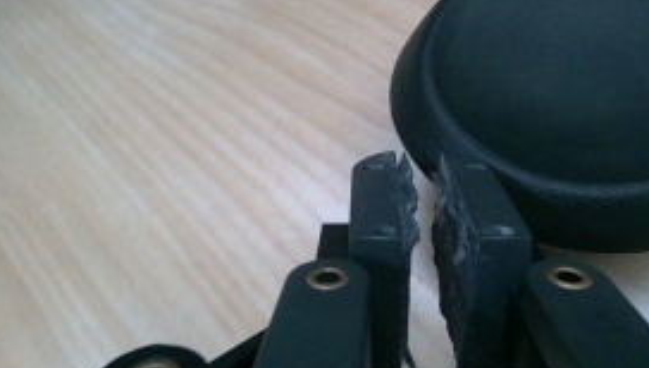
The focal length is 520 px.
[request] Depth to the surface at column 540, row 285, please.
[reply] 6.8 centimeters
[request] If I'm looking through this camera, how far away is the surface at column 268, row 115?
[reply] 17.9 centimeters
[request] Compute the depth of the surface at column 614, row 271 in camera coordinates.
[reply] 12.7 centimeters
